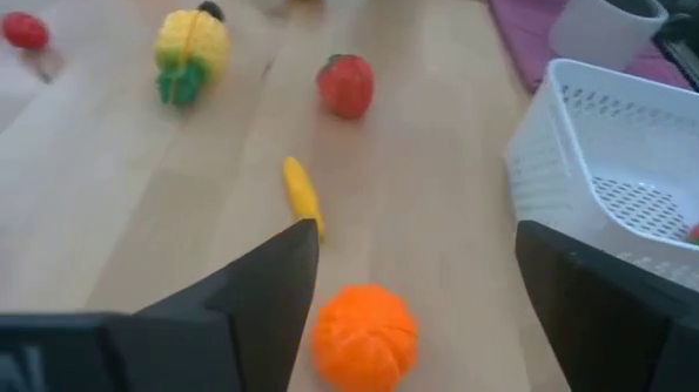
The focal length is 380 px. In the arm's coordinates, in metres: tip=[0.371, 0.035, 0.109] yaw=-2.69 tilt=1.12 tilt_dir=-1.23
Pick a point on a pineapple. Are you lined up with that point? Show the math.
Pineapple: pixel (192, 46)
Where the gripper would land, going straight down: (353, 348)
Error right in the image ≈ -0.128 m
Error up in the image ≈ 0.191 m
Image right, in the arm's axes = (cos(yaw), sin(yaw)) = (cos(-2.69), sin(-2.69)) = (-0.900, -0.436)
Image up, in the arm's axes = (-sin(yaw), cos(yaw)) = (0.436, -0.900)
Move = error right × image right + error up × image up = -0.128 × (-0.900, -0.436) + 0.191 × (0.436, -0.900) = (0.198, -0.116) m
Goal = tip + move = (0.371, 0.035) + (0.198, -0.116) = (0.569, -0.081) m
Length of the move = √(0.198² + (-0.116)²) = 0.229 m
Lined up (within 0.02 m)? 0.229 ≥ 0.02, so no
